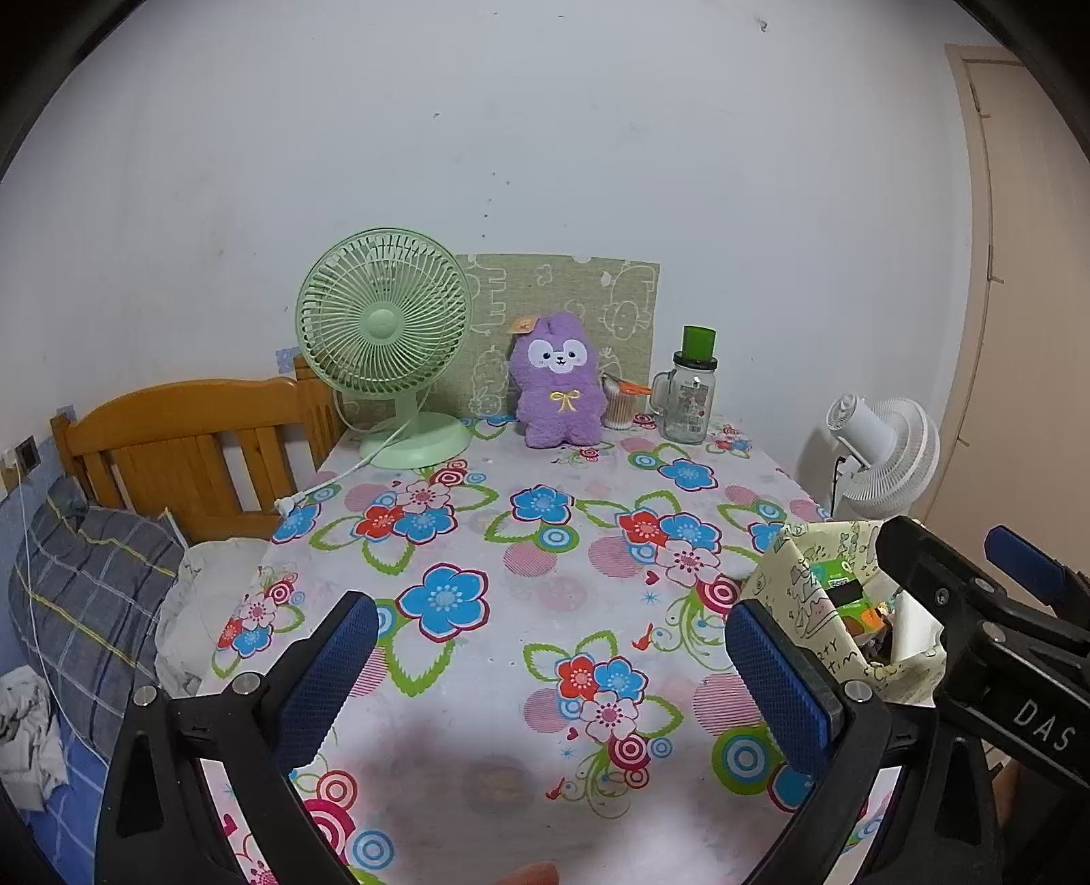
Considering the location of the green lid at 698,342, what displacement along the camera's left/right, up/down and forward/back would the purple plush toy at 554,361 need to reach it? Answer in cm. Positive means right and down and forward. [+21.9, -3.1, -2.2]
Relative to the camera, is the small container at 682,391 closer or farther than the green desk fan? farther
Which side of the image would the green desk fan move toward on its way to the purple plush toy, the left or the right? right
right or left: where does the green desk fan have to go to get to the small container at 682,391? right
Is the width of the purple plush toy small enough for fingers that open to 30 cm? yes
